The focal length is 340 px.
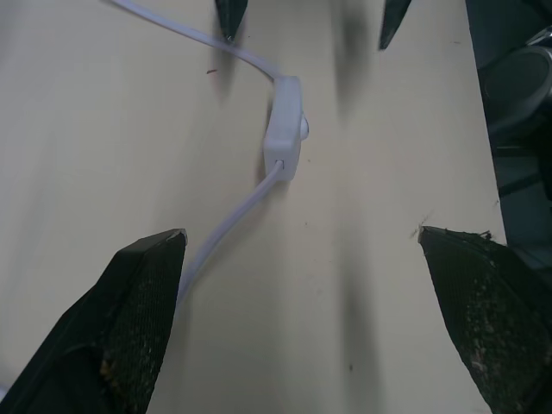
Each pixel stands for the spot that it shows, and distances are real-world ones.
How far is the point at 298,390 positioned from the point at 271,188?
0.096 meters

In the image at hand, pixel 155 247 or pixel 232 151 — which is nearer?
pixel 155 247

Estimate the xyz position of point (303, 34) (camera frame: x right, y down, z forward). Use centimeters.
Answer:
(1.7, -11.1, 21.5)

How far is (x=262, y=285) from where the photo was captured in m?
0.161

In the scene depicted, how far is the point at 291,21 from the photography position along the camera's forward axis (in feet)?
0.717

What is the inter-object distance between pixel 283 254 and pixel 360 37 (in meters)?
0.147

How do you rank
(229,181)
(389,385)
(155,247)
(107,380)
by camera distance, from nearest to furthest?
(107,380)
(155,247)
(389,385)
(229,181)

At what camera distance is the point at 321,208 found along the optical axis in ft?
0.571

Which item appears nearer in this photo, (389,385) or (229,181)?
(389,385)

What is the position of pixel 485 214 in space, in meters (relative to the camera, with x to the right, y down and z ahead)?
(0.106, 0.003, 0.170)

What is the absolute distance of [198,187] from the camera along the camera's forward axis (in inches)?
7.10

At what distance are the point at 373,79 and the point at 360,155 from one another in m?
0.053

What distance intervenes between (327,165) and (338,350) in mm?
92

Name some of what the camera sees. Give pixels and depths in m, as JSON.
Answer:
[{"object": "switch", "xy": [285, 130], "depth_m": 0.155}]

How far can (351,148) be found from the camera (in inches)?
7.29

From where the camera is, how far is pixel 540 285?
0.211ft

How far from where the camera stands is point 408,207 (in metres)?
0.172

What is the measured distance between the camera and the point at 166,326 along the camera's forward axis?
8.4 cm
